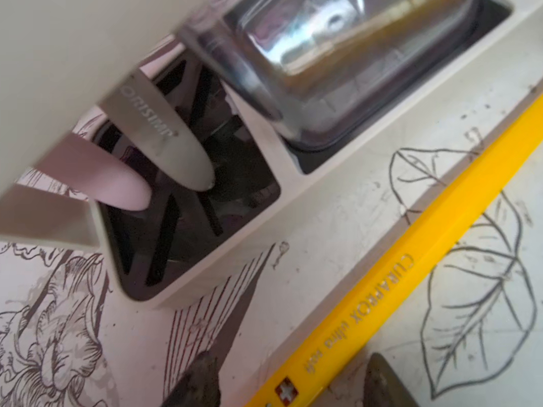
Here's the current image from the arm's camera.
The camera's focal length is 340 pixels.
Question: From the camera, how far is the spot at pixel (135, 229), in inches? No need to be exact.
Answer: 5 inches

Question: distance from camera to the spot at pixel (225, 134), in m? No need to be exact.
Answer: 0.12 meters

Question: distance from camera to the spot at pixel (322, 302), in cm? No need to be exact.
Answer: 11 centimeters

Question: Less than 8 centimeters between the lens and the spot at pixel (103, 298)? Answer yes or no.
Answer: no

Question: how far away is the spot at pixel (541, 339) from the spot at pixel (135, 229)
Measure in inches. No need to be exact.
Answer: 5 inches

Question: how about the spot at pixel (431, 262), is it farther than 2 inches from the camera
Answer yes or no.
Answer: yes

